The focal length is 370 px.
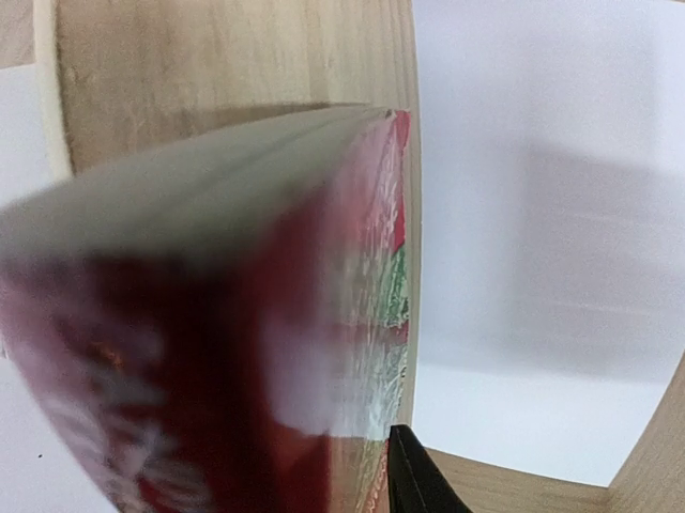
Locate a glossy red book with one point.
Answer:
[214,353]

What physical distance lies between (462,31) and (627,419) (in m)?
0.52

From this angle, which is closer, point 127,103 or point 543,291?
point 127,103

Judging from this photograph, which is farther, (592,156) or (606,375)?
(606,375)

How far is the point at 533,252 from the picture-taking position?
0.36 meters

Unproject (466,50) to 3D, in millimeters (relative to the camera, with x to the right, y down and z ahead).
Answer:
(132, -208, 314)

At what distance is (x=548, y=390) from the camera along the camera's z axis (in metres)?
0.40

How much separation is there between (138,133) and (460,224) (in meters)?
0.37

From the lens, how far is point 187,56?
0.07 m

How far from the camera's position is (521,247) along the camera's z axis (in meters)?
0.36

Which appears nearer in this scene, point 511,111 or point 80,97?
point 80,97

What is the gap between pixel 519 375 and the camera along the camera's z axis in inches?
16.44

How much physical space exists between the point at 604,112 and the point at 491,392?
1.221 ft

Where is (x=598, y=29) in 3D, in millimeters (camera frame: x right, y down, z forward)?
(249, -215, 238)

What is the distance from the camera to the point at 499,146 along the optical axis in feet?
1.10

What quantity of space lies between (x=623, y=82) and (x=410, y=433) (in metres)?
0.37

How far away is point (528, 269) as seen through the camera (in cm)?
36.7

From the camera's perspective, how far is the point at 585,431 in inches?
15.41
